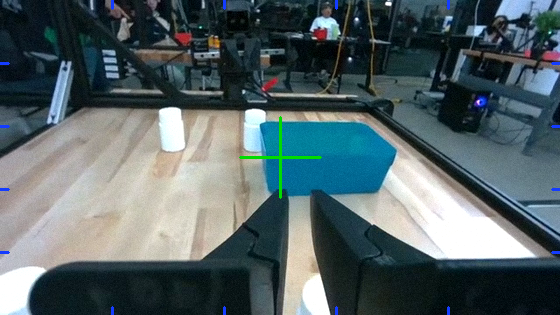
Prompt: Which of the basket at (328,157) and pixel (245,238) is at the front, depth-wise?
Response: Pixel (245,238).

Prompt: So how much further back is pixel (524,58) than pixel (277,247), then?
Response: Approximately 2.59 m.

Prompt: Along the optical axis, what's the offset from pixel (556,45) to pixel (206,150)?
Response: Approximately -2.17 m.

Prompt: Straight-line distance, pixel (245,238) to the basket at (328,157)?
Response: Approximately 0.32 m.

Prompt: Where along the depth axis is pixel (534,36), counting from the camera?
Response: Approximately 2.80 m.

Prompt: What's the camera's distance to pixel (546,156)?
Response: Approximately 2.64 m.

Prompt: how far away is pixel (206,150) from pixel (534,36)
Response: Approximately 3.72 m.

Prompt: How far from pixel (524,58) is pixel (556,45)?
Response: Approximately 0.34 m.

